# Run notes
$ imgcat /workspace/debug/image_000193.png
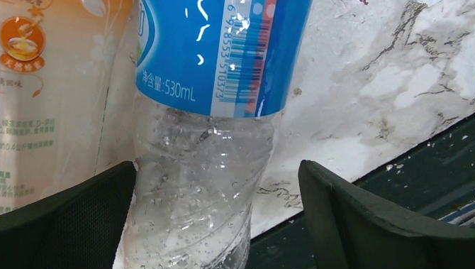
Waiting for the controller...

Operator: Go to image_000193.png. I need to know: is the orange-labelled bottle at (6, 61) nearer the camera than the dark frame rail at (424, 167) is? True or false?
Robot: True.
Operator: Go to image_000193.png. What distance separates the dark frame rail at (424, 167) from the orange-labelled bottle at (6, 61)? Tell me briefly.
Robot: Best guess: 8 in.
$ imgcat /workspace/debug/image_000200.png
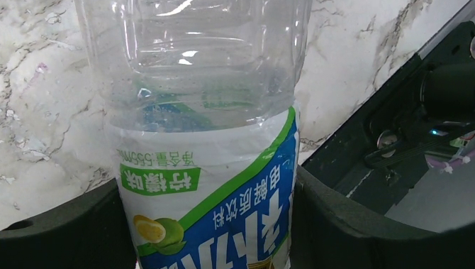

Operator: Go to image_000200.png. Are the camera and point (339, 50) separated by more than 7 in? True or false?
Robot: True.
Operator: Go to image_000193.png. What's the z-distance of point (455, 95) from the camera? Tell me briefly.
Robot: 7 in, roughly.
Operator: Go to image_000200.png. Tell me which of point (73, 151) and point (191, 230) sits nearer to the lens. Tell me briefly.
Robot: Closer: point (191, 230)
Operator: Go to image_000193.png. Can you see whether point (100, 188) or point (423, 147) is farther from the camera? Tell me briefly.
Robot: Point (423, 147), by depth.
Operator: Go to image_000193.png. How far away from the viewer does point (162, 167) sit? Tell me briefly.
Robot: About 5 in.
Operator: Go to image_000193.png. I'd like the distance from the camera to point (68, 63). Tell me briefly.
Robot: 4 in or so.
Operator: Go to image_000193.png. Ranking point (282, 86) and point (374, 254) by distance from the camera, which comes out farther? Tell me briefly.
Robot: Probably point (282, 86).
